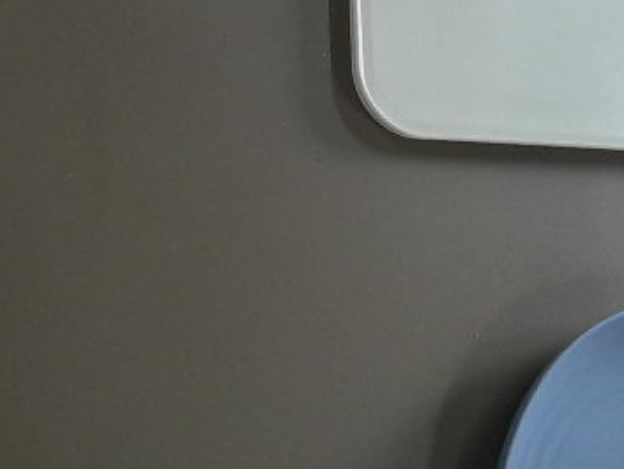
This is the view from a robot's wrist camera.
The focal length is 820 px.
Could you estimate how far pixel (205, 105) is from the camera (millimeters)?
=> 370 millimeters from the camera.
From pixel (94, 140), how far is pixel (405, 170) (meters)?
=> That's roughly 0.149 meters.
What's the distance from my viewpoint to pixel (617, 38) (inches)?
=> Pixel (617, 38) sits about 18.3 inches away.
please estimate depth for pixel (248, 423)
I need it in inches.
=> Estimated at 14.2 inches.
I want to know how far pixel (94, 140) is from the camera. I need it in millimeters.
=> It's 350 millimeters away.
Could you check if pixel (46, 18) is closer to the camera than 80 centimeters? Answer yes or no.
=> yes
